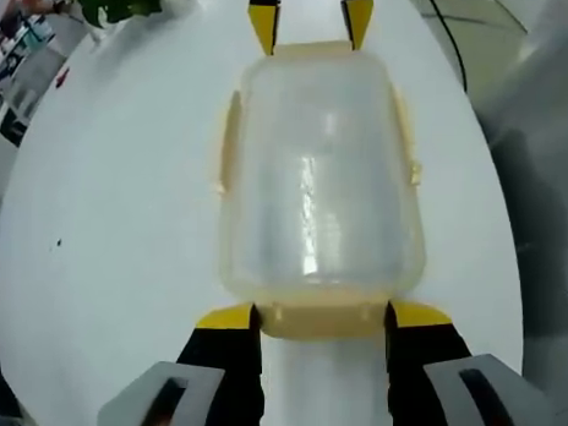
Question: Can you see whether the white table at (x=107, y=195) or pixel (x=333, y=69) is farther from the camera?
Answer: The white table at (x=107, y=195)

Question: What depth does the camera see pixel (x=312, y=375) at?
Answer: 18.6 centimetres

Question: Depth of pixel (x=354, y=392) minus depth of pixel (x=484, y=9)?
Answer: -108.3 centimetres

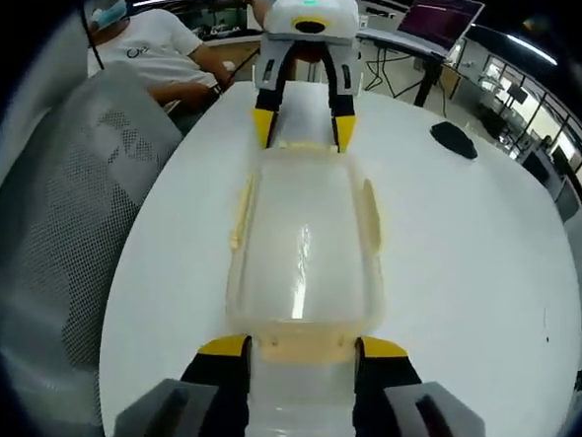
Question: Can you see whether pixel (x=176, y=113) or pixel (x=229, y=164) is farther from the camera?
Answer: Pixel (x=176, y=113)

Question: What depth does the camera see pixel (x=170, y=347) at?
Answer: 11.3 centimetres

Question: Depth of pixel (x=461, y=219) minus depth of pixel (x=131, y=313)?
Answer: 6.3 centimetres

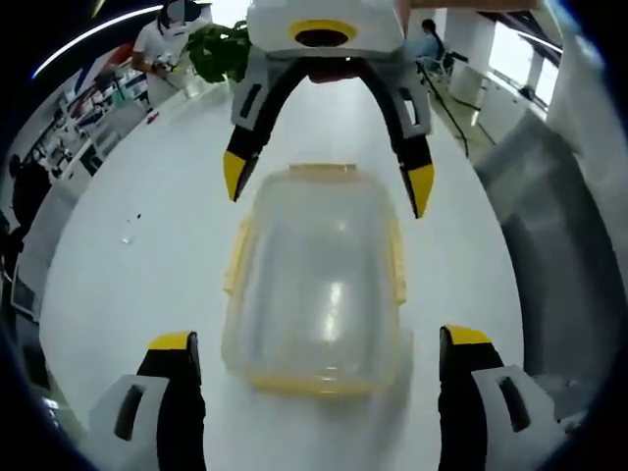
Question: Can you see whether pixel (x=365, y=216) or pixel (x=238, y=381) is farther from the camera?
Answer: Pixel (x=365, y=216)

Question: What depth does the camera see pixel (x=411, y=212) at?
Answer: 24.1 centimetres

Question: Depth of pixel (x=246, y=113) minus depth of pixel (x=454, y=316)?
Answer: -4.8 centimetres

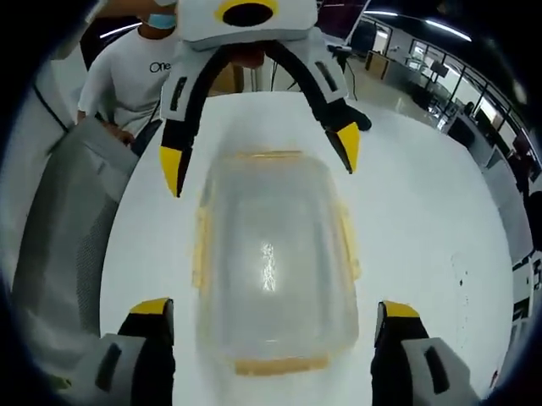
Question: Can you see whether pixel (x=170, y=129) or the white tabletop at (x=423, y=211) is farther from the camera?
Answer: The white tabletop at (x=423, y=211)

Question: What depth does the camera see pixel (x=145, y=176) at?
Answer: 25.4 centimetres

